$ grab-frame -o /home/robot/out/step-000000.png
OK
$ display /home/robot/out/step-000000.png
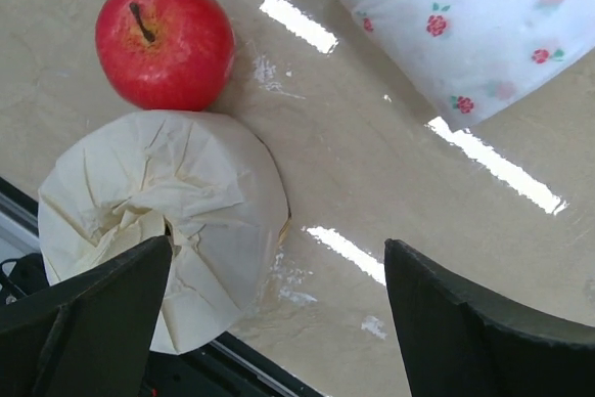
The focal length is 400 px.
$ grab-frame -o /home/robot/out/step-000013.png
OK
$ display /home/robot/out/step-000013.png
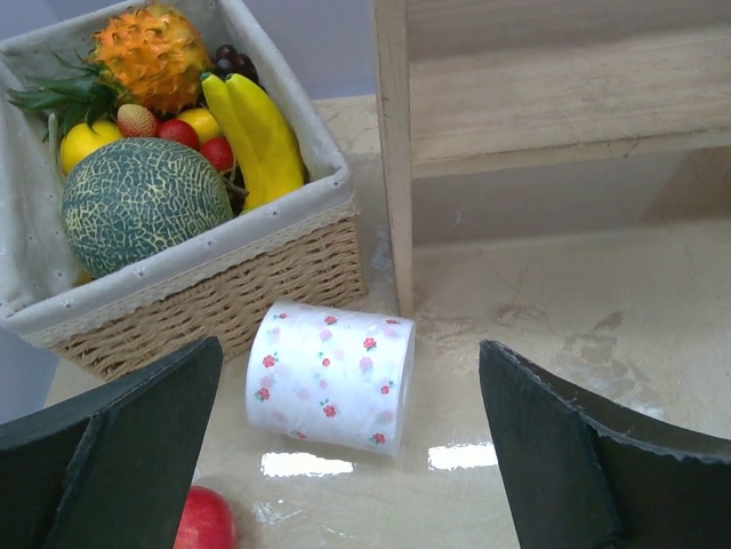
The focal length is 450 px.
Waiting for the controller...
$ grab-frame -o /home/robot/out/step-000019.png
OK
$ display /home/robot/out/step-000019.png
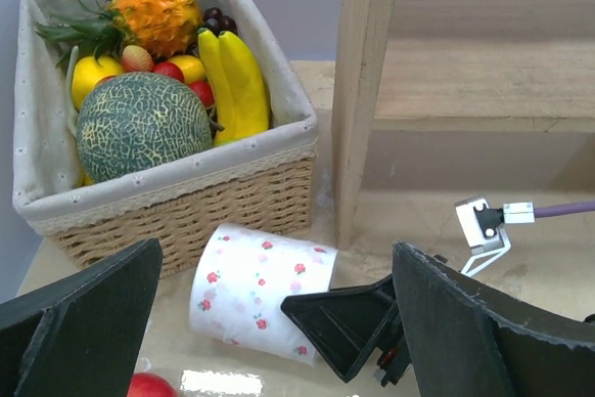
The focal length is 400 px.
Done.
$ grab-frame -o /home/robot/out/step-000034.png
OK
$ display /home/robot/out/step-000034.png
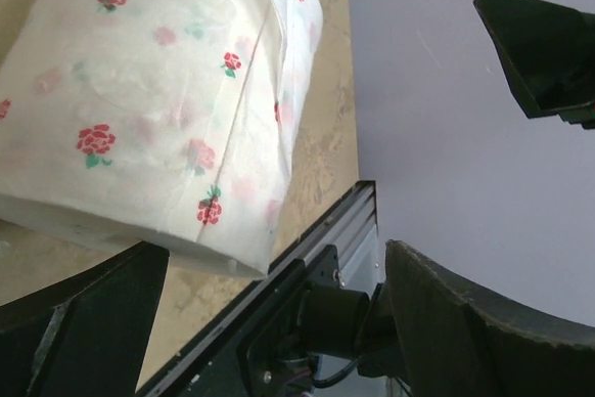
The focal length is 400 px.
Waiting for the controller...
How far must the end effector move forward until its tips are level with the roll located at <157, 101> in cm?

1.1 centimeters

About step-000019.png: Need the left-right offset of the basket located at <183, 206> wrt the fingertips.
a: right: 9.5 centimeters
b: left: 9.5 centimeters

b

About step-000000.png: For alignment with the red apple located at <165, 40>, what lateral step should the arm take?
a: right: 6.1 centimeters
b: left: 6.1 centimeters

b

